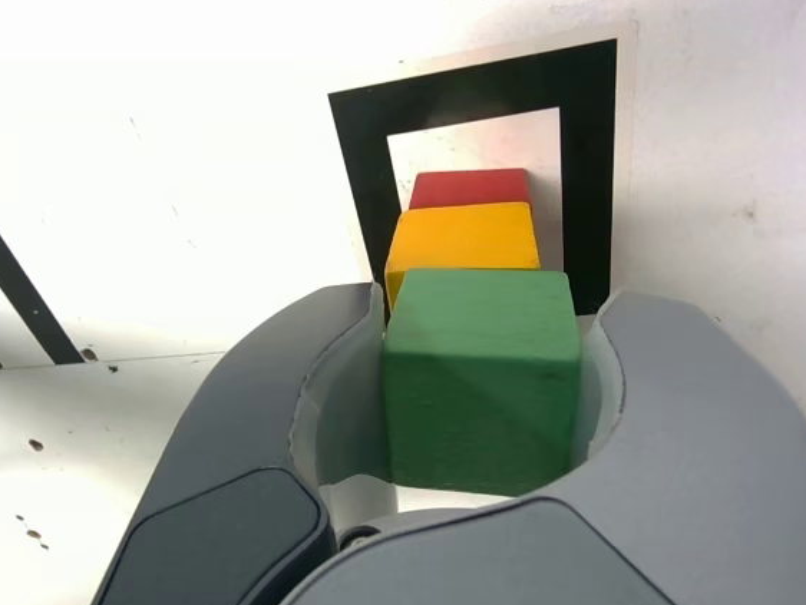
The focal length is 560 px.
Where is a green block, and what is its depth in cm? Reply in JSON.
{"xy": [482, 343], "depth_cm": 10.6}
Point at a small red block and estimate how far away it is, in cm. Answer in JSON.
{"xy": [466, 188], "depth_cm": 19.6}
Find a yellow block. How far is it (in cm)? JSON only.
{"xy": [486, 235], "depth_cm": 15.3}
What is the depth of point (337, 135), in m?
0.208
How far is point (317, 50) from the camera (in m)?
0.191
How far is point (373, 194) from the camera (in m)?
0.220
